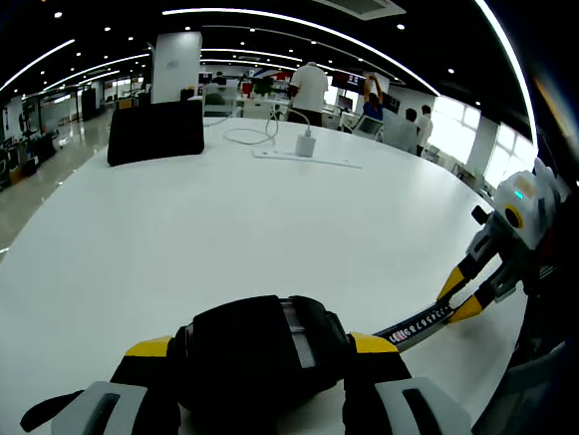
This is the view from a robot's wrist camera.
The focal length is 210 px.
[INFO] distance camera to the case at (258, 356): 5.6 cm
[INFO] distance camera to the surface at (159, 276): 16.0 cm
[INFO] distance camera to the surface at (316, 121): 241.8 cm
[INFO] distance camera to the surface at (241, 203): 27.9 cm
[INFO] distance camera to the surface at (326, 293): 18.5 cm
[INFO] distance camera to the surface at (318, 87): 225.6 cm
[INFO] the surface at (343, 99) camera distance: 334.2 cm
